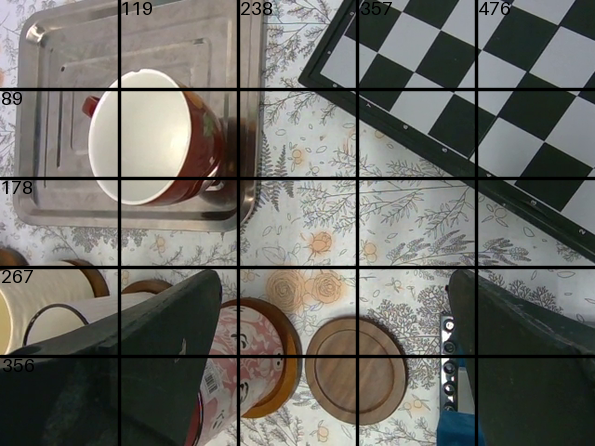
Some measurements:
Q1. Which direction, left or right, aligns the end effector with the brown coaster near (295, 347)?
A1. Left

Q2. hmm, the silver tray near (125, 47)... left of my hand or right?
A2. Left

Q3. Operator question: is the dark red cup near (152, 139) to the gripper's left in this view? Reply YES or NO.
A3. YES

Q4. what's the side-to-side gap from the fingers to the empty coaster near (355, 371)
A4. Right by 0.7 inches

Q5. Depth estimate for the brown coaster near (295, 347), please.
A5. 13.9 inches

